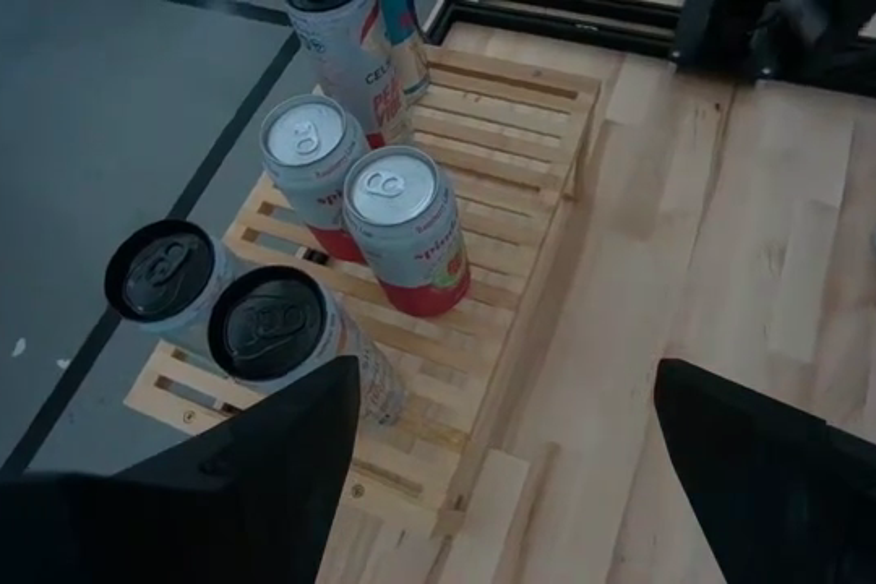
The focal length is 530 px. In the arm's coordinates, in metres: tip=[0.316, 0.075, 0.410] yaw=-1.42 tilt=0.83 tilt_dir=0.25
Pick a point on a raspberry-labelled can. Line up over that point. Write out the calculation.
Raspberry-labelled can: at (312, 138)
Going straight down, the gripper lands at: (534, 526)
Error right in the picture ≈ -0.120 m
Error up in the picture ≈ 0.194 m
Picture right, in the arm's axes = (cos(yaw), sin(yaw)) = (cos(-1.42), sin(-1.42)) = (0.150, -0.989)
Picture up, in the arm's axes = (-sin(yaw), cos(yaw)) = (0.989, 0.150)
Move = error right × picture right + error up × picture up = -0.120 × (0.150, -0.989) + 0.194 × (0.989, 0.150) = (0.174, 0.148) m
Goal = tip + move = (0.316, 0.075) + (0.174, 0.148) = (0.490, 0.223) m
Distance to move = √(0.174² + 0.148²) = 0.228 m
Lined up before the move (within 0.02 m)? 0.228 ≥ 0.02, so no
